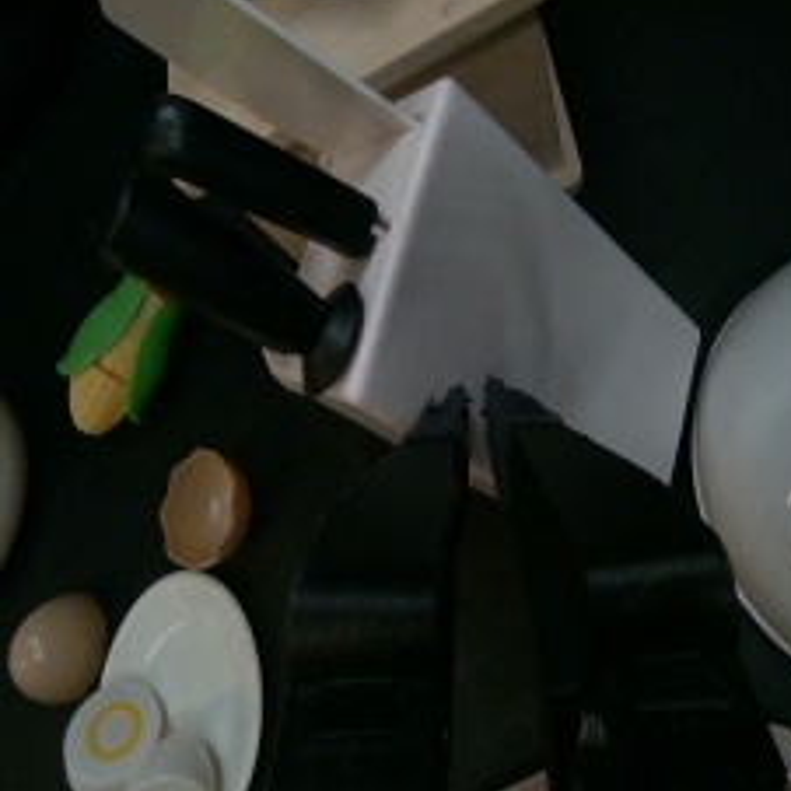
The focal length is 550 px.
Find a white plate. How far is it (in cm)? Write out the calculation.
Position in the image: (183, 638)
Endpoints: (133, 605), (260, 725)
Size in pixels = sqrt((260 - 133)^2 + (725 - 605)^2) = 175 px
Actual size: about 8.0 cm
Depth = focal length * actual size / size in pixels = 550 * 8.0 / 175 = 25.1 cm
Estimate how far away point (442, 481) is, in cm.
9.6
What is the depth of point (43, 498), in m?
0.312
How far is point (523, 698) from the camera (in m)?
0.214
